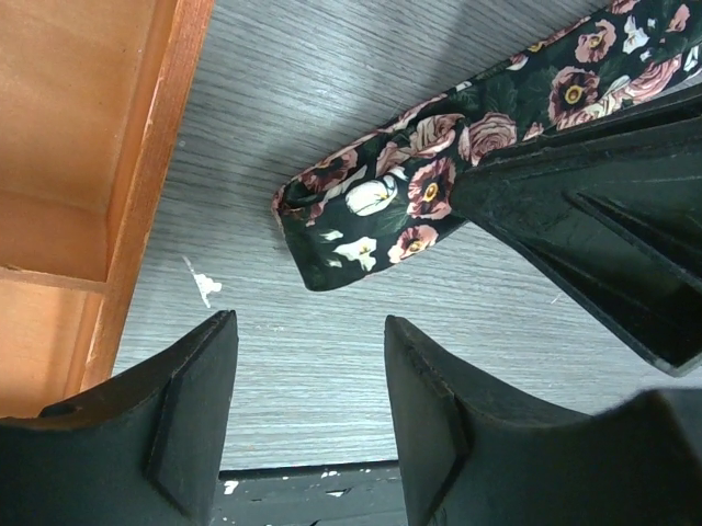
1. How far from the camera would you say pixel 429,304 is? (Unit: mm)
228 mm, roughly.
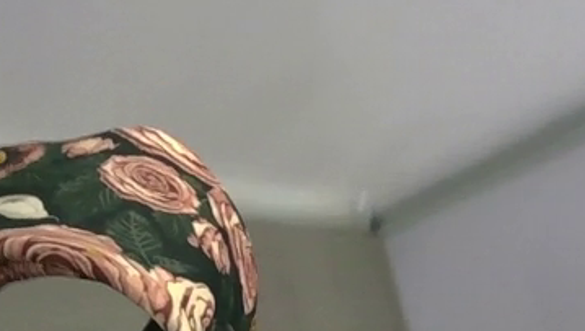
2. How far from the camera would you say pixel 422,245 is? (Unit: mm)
943 mm, roughly.
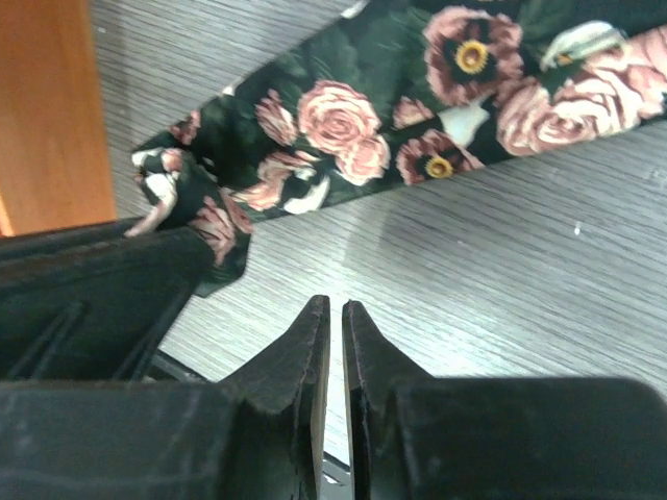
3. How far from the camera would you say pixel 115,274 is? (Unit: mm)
106 mm, roughly.
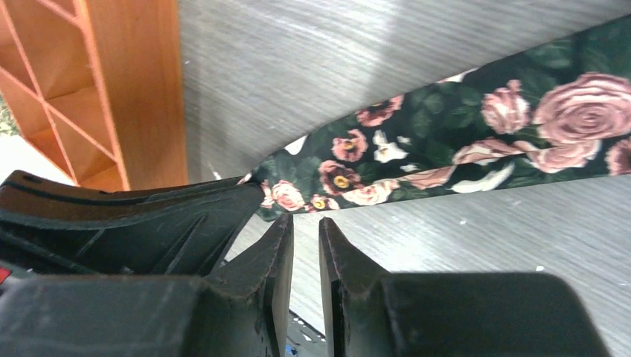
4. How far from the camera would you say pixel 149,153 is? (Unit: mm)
213 mm, roughly.
